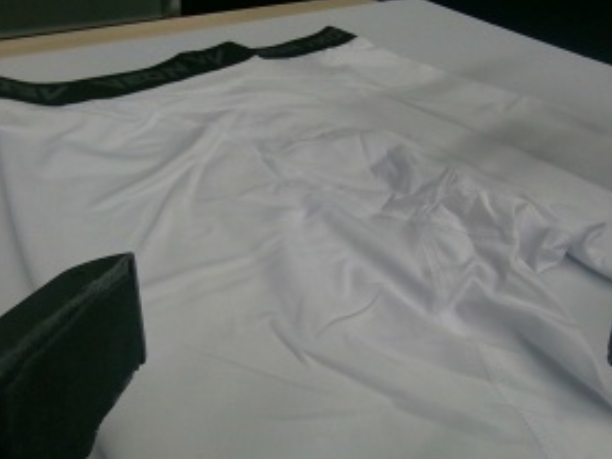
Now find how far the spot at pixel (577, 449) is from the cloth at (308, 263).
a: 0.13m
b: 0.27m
a
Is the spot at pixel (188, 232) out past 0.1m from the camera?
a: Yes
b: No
a
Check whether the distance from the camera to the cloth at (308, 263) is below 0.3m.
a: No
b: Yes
b
